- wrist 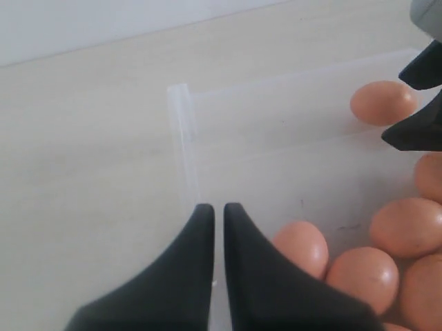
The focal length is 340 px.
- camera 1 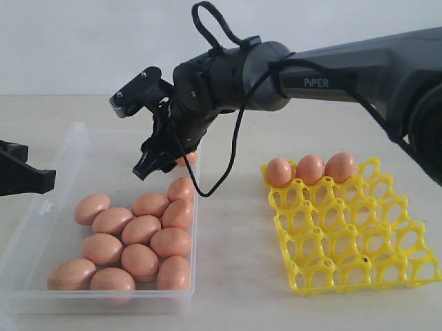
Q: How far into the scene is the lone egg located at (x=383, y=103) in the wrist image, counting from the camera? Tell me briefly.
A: Approximately 314 millimetres.
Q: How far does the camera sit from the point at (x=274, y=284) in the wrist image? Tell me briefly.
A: 67 millimetres from the camera.
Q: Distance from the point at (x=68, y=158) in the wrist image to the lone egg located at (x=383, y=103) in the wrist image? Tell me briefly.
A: That's roughly 331 millimetres.
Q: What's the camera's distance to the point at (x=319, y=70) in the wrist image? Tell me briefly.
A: Depth: 405 millimetres.
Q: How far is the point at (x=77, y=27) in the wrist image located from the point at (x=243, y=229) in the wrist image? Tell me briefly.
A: 477 millimetres or so.
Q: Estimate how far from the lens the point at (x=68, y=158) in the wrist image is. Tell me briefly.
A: Roughly 384 millimetres.
